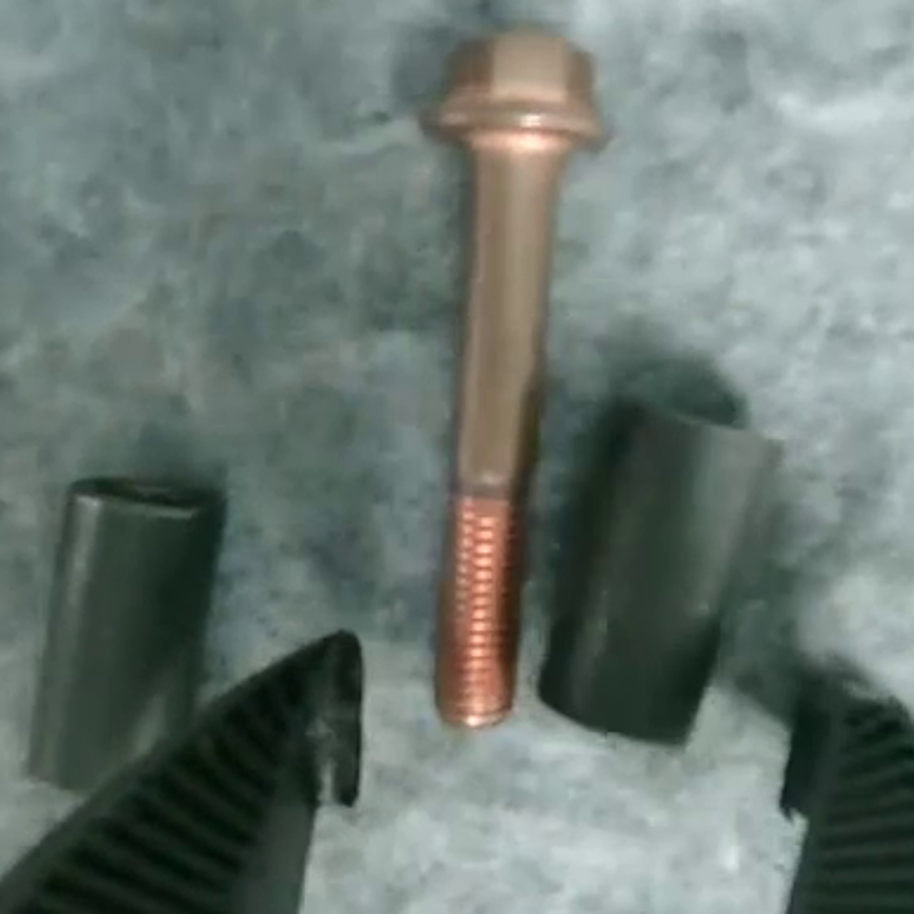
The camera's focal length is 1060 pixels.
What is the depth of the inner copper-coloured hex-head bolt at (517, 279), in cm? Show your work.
True size ≈ 6.3 cm
Edge pixels: (515, 31), (520, 617)
Apparent size = √((520 - 515)² + (617 - 31)²) = 586 px
Depth = focal length × true size / apparent size = 1060 × 6.3 / 586 = 11.4 cm
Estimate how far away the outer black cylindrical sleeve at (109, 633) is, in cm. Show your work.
True size ≈ 1.8 cm
Edge pixels: (44, 624), (201, 647)
Apparent size = √((201 - 44)² + (647 - 624)²) = 159 px
Depth = focal length × true size / apparent size = 1060 × 1.8 / 159 = 12.0 cm
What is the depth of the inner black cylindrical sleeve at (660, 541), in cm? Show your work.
True size ≈ 3.4 cm
Edge pixels: (604, 730), (696, 422)
Apparent size = √((696 - 604)² + (730 - 422)²) = 321 px
Depth = focal length × true size / apparent size = 1060 × 3.4 / 321 = 11.2 cm
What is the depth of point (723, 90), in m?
0.116
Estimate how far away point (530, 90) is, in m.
0.110
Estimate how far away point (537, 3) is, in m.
0.117
